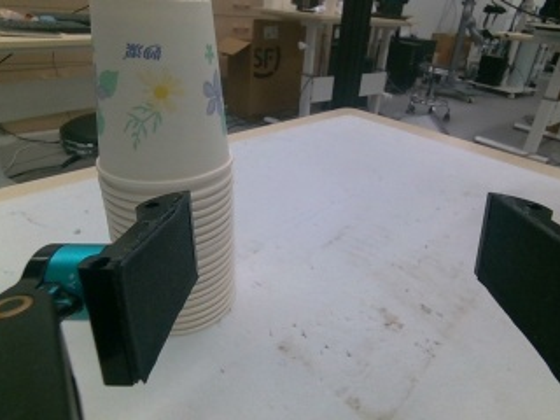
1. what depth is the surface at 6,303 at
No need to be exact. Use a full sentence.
The surface at 6,303 sits 65 mm from the camera.
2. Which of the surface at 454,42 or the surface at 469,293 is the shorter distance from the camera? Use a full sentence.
Comparing the surface at 454,42 and the surface at 469,293, the smaller distance from the camera belongs to the surface at 469,293.
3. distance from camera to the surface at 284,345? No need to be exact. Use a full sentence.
The camera depth at the surface at 284,345 is 232 mm.
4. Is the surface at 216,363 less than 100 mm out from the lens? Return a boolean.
false
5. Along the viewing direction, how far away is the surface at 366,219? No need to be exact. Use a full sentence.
The camera sees the surface at 366,219 at a depth of 368 mm.
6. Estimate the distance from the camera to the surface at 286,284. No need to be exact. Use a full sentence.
The image puts the surface at 286,284 at a depth of 282 mm.
